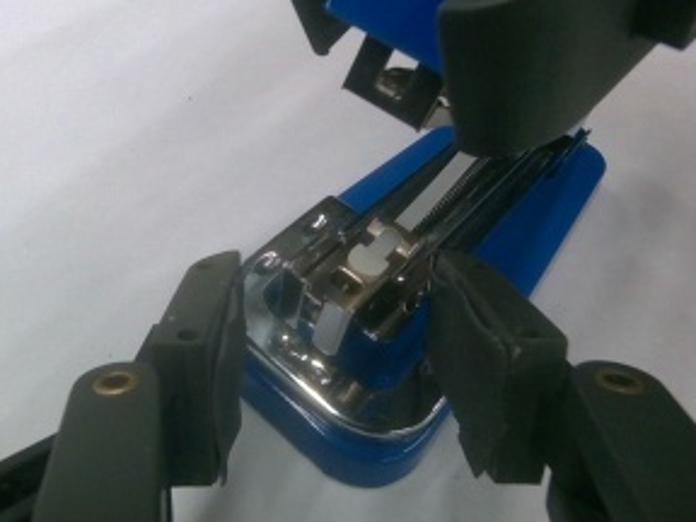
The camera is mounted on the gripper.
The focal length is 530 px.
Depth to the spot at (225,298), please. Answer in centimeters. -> About 8cm from the camera.
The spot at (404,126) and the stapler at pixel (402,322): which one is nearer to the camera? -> Should be the stapler at pixel (402,322).
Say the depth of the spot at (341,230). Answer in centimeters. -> Approximately 10cm.
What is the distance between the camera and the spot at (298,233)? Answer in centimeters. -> Around 12cm.
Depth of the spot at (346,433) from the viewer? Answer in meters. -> That's 0.10m.
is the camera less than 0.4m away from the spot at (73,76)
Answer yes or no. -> yes
